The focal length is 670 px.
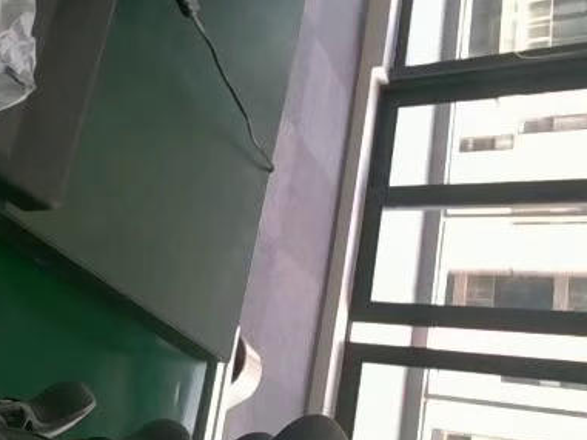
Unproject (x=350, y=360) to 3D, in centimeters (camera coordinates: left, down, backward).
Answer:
(-28.3, 74.0, -354.3)

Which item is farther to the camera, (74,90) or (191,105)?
(191,105)

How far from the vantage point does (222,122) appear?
2.103 ft

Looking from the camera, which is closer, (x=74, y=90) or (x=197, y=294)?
(x=74, y=90)

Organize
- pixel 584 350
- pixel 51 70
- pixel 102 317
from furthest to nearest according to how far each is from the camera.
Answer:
1. pixel 584 350
2. pixel 102 317
3. pixel 51 70

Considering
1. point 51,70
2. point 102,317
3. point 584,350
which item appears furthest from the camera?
point 584,350

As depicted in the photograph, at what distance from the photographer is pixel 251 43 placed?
27.27 inches

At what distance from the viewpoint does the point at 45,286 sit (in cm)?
46.9

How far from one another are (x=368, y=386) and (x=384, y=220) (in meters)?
0.911

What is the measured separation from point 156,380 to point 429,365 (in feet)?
9.679

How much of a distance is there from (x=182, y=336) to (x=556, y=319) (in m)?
2.987

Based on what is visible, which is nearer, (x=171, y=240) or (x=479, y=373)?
(x=171, y=240)

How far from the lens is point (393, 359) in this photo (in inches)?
136.41

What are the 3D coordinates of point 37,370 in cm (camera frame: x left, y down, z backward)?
(18.8, 11.1, -46.0)

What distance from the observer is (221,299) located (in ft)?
2.101

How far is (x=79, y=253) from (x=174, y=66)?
0.647 ft

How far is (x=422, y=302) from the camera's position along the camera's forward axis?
3540 mm

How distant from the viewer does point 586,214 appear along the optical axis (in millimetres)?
3415

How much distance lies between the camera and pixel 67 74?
1.265 ft

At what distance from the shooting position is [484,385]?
128.54 inches

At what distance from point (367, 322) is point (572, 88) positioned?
1.545m

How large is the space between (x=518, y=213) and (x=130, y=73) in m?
3.265

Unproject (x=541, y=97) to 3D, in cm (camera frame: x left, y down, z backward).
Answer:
(-122.8, -61.3, -372.0)
